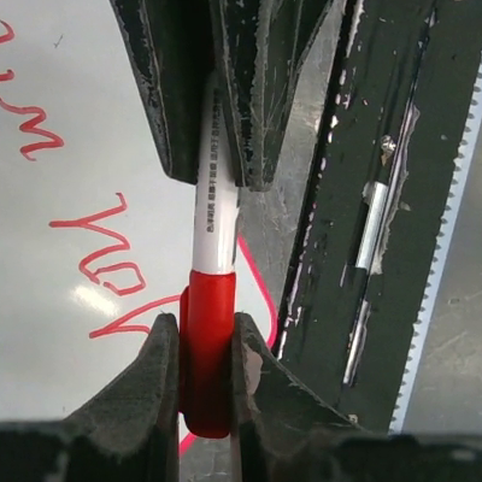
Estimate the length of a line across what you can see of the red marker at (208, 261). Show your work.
True span ≈ 7.9 cm
Edges: (203, 436), (215, 84)
Span in pixels = sqrt((215 - 203)^2 + (436 - 84)^2) = 352 px
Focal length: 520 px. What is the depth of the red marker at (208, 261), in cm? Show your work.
Distance from the camera = focal length * true span / span in pixels = 520 * 7.9 / 352 = 11.7 cm
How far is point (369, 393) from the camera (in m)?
0.440
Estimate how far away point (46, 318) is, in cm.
25.6
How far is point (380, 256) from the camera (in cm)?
42.3
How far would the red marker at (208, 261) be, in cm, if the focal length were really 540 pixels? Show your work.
Distance from the camera = focal length * true span / span in pixels = 540 * 7.9 / 352 = 12.1 cm
